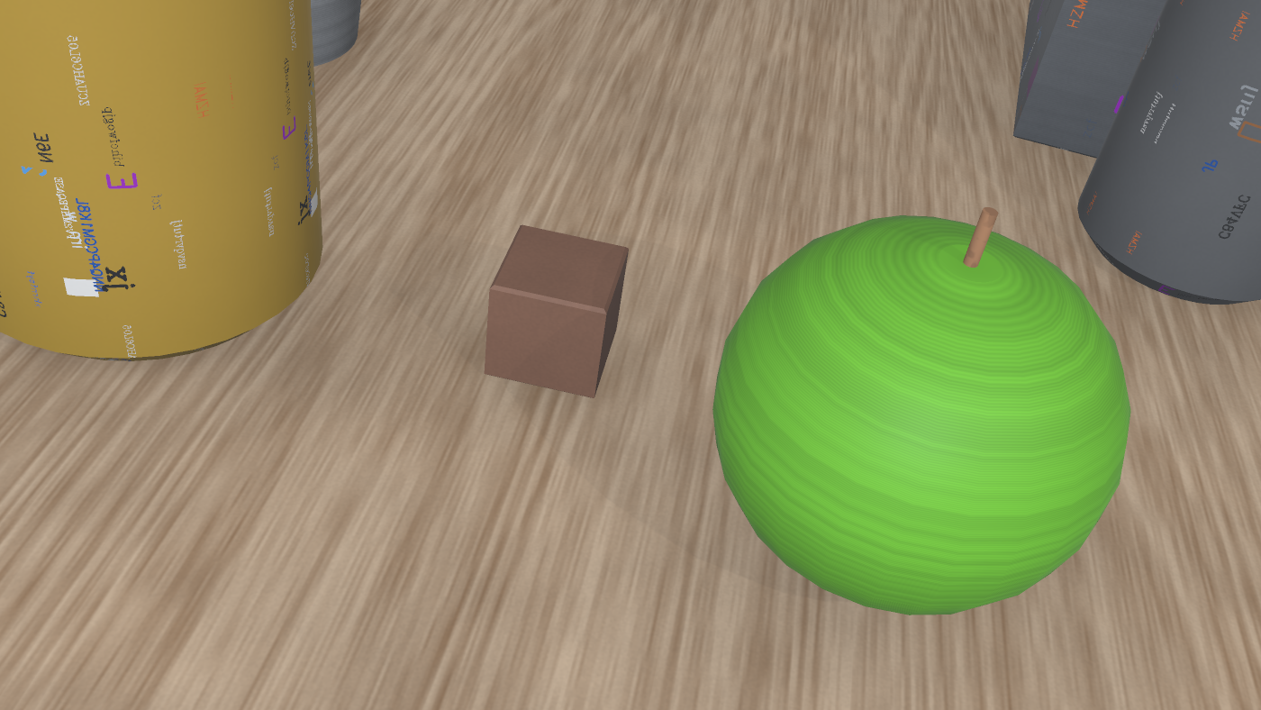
**In terms of distance from the camera, does the surface at (906, 464) exceed the block @ (555, 310)?**
no

**At what distance from the camera does the surface at (811, 343) appear? Round it. Answer in a sentence.**
The camera sees the surface at (811, 343) at a depth of 19 centimetres.

**How far is the surface at (1157, 96) from me, looking through this camera? Round it. Answer in a sentence.**
The z-distance from the camera to the surface at (1157, 96) is 30 centimetres.

**How far is the surface at (188, 262) from where the picture was taken? Round it. Answer in a sentence.**
The distance between the camera and the surface at (188, 262) comes out to 23 centimetres.

**Can you tell how far the surface at (983, 254) is from the camera? Round it. Answer in a sentence.**
From the viewpoint of this photo, the surface at (983, 254) is 20 centimetres away.

**At what distance from the camera does the surface at (678, 641) appear? Round it. Answer in a sentence.**
Relative to the camera, the surface at (678, 641) sits at a depth of 21 centimetres.

**How far does the surface at (811, 455) lie from the point of view of this shot? Round it. Answer in a sentence.**
The estimated depth of the surface at (811, 455) from the camera is 19 centimetres.

**Kindly provide the distance between the surface at (983, 254) and the block @ (555, 310). Round it. Answer in a sentence.**
Going straight from the surface at (983, 254) to the block @ (555, 310) covers 9 centimetres.

